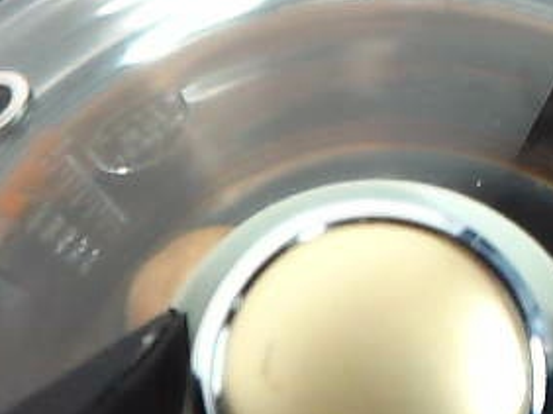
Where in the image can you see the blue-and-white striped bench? not in frame
